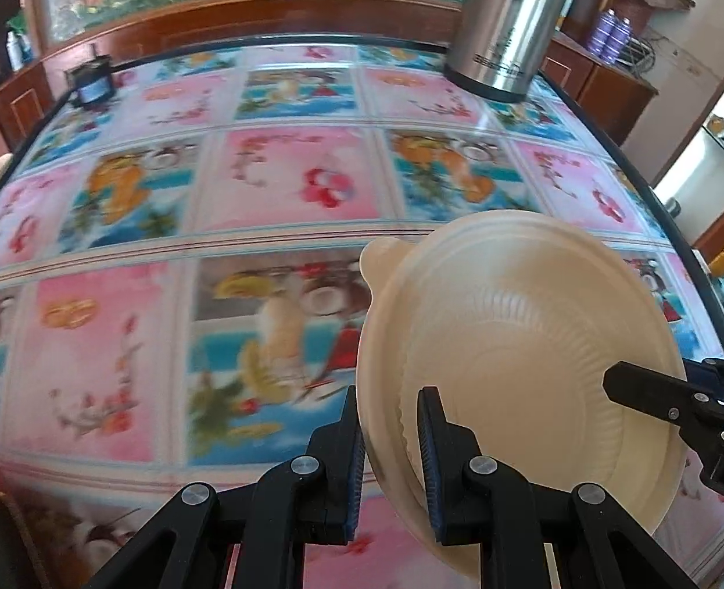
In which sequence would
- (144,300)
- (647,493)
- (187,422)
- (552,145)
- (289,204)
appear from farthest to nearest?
(552,145), (289,204), (144,300), (187,422), (647,493)

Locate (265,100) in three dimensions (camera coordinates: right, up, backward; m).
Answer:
(-0.104, 0.203, -0.328)

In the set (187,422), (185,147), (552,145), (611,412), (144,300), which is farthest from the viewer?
(552,145)

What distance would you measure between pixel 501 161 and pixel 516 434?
264mm

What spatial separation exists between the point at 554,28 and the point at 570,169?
0.20 m

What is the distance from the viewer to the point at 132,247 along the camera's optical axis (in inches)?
8.40

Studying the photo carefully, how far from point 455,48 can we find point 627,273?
0.39 meters

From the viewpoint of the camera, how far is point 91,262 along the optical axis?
0.20 meters

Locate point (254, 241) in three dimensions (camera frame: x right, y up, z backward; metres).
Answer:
(-0.070, 0.035, -0.225)

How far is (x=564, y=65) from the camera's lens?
0.98 m

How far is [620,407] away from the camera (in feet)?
0.41

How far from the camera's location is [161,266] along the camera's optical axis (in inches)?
8.19

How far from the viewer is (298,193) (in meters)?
0.25

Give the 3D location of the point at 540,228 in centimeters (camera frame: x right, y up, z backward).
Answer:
(7.7, 3.0, -14.1)

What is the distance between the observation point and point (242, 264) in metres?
0.21

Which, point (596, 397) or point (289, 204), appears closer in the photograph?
point (596, 397)

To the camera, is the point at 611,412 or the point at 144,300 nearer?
the point at 611,412

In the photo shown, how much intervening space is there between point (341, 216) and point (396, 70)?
29.2 cm

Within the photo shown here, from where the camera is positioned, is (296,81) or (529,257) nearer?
(529,257)

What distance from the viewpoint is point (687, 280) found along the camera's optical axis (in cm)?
26.7

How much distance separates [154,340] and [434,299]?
0.515ft

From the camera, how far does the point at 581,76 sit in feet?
3.19

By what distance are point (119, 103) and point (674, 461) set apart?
588 mm
